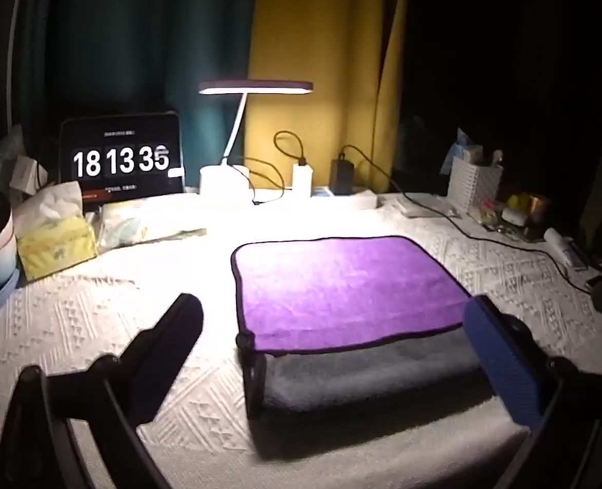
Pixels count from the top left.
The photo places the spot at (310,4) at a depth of 17.7 inches.
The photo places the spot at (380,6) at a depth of 17.8 inches.
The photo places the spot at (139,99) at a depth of 20.8 inches.
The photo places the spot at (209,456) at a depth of 7.6 inches.
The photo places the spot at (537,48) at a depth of 23.9 inches.
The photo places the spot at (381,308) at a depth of 14.3 inches.
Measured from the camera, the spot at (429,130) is 26.0 inches away.
